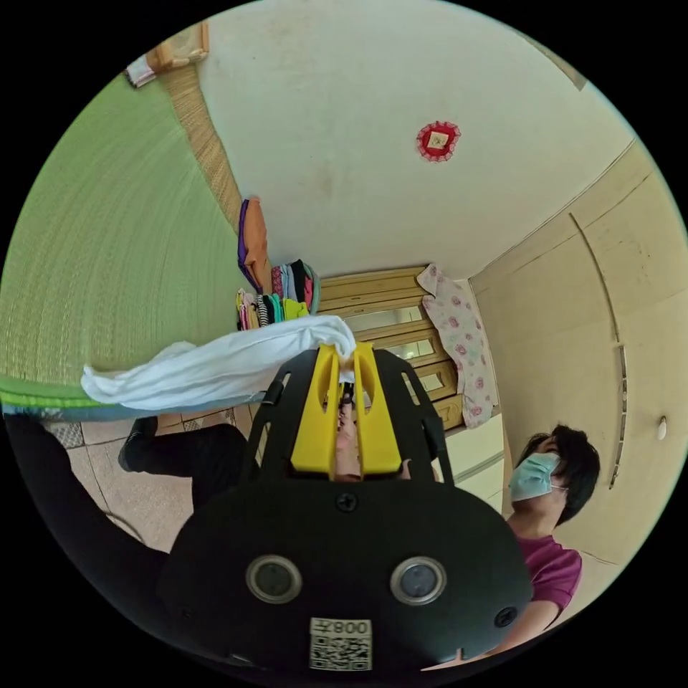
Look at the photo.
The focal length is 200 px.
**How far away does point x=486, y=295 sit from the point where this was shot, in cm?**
That's 292 centimetres.

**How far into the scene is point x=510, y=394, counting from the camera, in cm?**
About 260 centimetres from the camera.

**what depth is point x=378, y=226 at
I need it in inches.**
67 inches.

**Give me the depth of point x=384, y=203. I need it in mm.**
Depth: 1403 millimetres.

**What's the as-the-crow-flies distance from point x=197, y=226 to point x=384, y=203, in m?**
1.42 metres

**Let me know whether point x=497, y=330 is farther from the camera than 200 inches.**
No.

